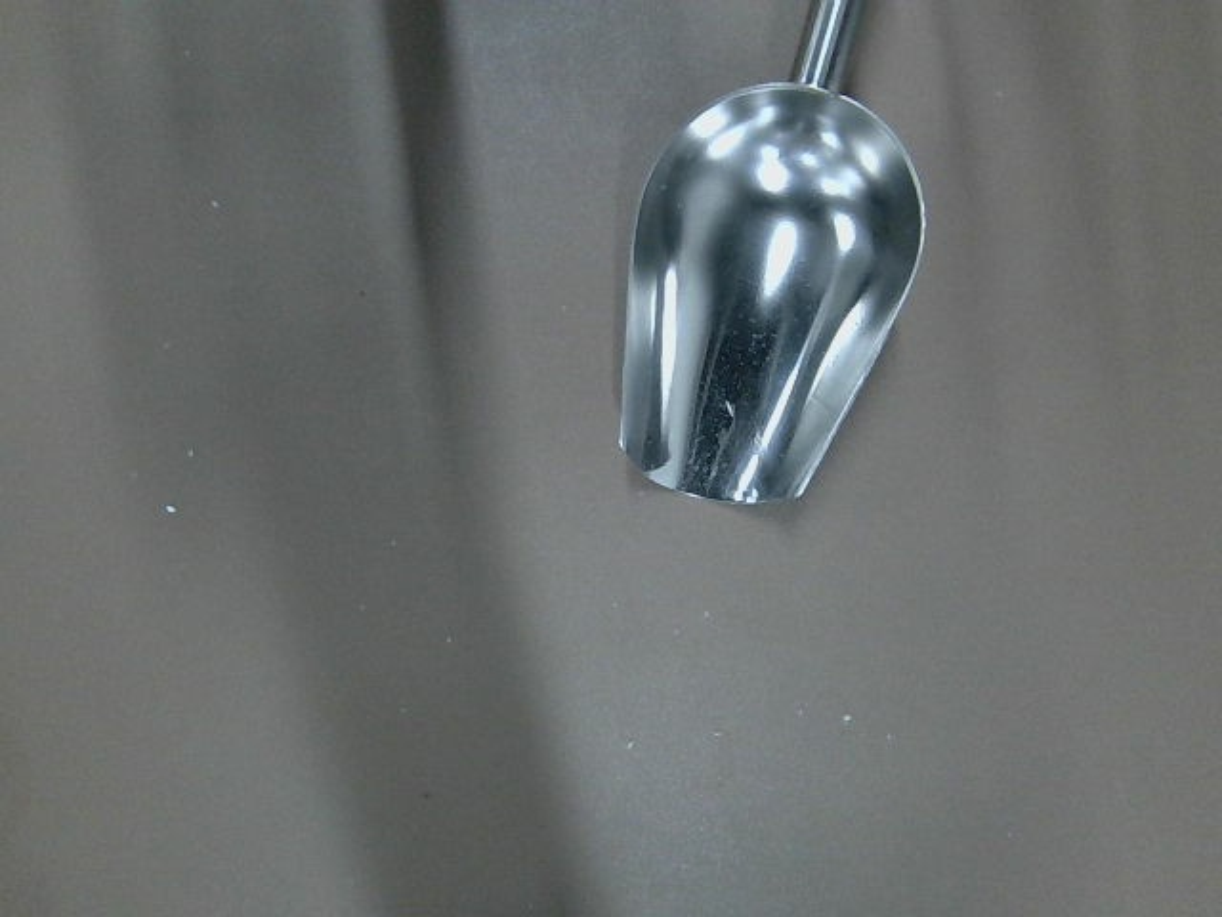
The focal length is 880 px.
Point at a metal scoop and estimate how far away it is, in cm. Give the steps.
Location: (783, 211)
Opposite edges: (641, 209), (907, 285)
Size in pixels = sqrt((907 - 641)**2 + (285 - 209)**2) = 277 px
Real size ~ 9.6 cm
Distance = focal length * real size / size in pixels = 880 * 9.6 / 277 = 30.5 cm
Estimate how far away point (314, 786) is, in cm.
35.2
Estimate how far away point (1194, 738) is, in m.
0.35
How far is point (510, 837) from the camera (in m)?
0.35
